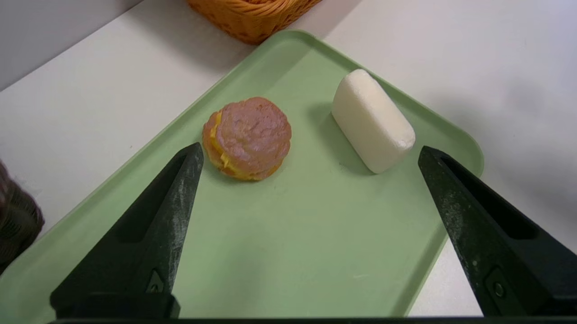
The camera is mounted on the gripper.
Question: To grasp the pink bun, what opening width is needed? Round it.
Answer: Approximately 8 cm.

Question: Range to the pink bun? Round it.
Answer: Approximately 23 cm.

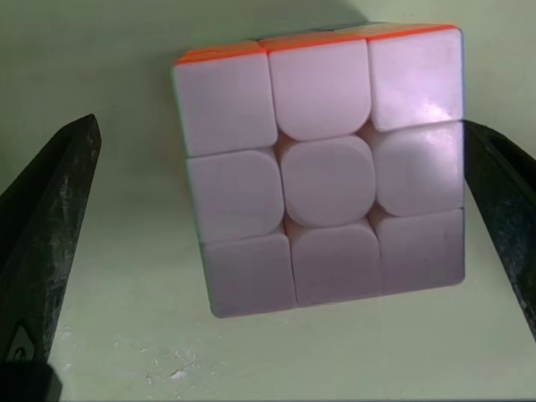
Question: To grasp the white-topped cube, what opening width is needed? Round it.
Answer: Approximately 2 cm.

Question: Range to the white-topped cube? Round it.
Answer: Approximately 10 cm.

